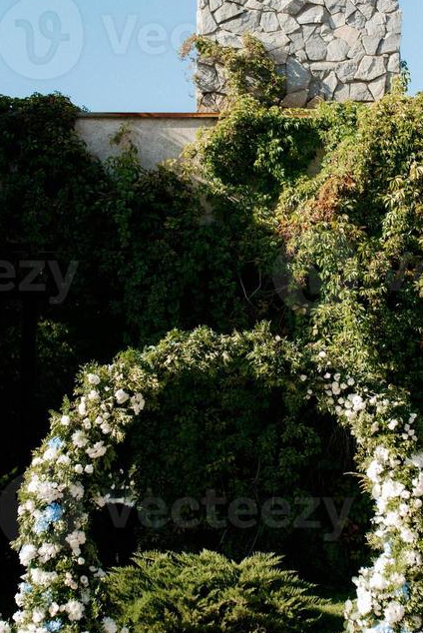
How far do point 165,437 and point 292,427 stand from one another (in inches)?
61.6

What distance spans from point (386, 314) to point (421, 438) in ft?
7.86

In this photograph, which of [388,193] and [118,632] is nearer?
[118,632]

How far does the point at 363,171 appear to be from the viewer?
32.9ft

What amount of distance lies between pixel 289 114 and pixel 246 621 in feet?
20.3

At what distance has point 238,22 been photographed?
1234 cm

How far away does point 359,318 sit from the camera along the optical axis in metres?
9.77

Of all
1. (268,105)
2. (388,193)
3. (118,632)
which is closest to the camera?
(118,632)

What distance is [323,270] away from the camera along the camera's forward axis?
9.97 meters

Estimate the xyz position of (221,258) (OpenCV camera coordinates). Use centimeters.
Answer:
(13, -70, 1044)

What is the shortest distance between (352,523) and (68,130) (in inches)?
234

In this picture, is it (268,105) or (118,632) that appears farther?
(268,105)

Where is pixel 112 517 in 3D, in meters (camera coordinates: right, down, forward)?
(-1.27, 2.58, 11.33)

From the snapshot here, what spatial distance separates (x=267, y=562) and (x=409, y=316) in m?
3.43

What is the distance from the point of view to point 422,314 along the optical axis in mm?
9945

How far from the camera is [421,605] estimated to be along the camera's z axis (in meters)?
6.95

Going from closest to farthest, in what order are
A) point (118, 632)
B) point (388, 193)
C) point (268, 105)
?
1. point (118, 632)
2. point (388, 193)
3. point (268, 105)

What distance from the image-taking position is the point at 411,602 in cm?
696

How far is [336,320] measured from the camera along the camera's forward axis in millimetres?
9912

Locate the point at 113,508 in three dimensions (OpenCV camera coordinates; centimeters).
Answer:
(-126, 247, 1133)

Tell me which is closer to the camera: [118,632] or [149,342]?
[118,632]

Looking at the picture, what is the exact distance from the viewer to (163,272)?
34.0 feet

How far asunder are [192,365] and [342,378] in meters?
1.38
